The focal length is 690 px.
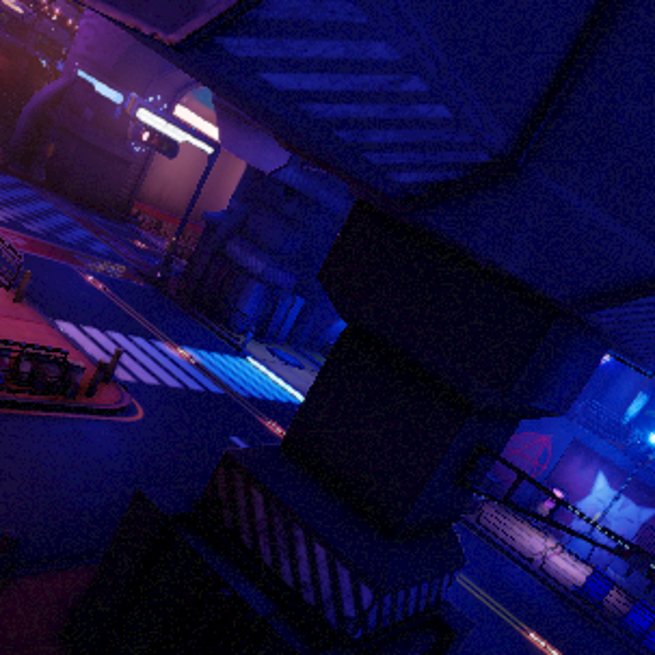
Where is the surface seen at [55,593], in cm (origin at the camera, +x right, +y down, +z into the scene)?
(-426, 419, 1040)

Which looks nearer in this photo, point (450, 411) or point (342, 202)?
point (450, 411)

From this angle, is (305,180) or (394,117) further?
(305,180)

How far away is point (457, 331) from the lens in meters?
7.81

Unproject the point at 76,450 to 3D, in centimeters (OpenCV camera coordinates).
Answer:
(-565, 287, 1561)

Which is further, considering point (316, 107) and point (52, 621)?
point (52, 621)

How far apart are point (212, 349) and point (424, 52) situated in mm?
26272

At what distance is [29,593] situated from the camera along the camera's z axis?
10.1 metres

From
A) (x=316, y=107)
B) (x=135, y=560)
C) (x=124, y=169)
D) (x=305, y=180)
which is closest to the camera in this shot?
(x=316, y=107)

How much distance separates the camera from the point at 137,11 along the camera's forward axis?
14.4 ft

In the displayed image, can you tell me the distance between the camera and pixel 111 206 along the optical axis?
164ft

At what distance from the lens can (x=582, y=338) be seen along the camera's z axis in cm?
827

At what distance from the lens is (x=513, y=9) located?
5086 mm

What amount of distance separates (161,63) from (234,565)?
146ft

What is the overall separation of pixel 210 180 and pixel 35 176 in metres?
15.9

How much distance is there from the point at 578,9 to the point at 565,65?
0.40 metres

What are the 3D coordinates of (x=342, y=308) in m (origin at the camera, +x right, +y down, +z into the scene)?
(0.21, -0.18, 8.94)

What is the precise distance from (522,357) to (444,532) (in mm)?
3468

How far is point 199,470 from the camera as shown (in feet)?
58.6

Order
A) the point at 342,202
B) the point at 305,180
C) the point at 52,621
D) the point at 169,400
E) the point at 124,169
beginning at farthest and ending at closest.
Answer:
the point at 124,169, the point at 342,202, the point at 305,180, the point at 169,400, the point at 52,621

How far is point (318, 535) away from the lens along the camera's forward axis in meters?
8.29

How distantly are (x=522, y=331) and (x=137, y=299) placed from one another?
26.3 m

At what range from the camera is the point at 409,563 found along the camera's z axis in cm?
842
